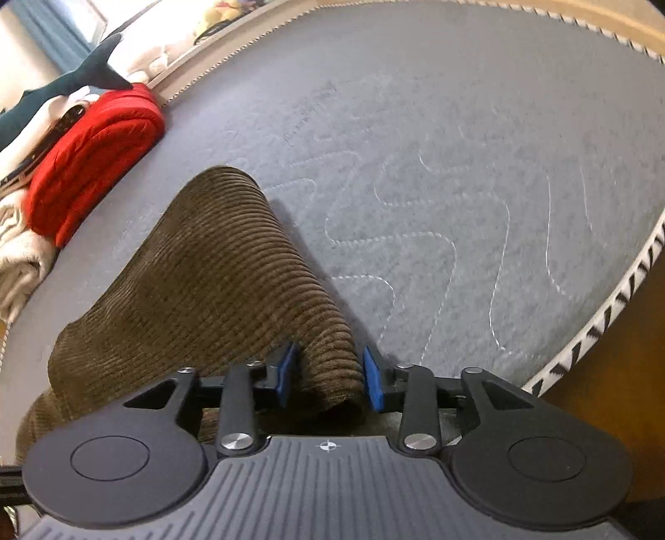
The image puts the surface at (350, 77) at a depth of 412 mm.
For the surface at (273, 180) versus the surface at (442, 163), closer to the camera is the surface at (442, 163).
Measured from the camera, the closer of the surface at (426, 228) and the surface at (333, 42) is the surface at (426, 228).
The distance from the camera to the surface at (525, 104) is 238 mm.
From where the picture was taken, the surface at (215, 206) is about 200 mm away.
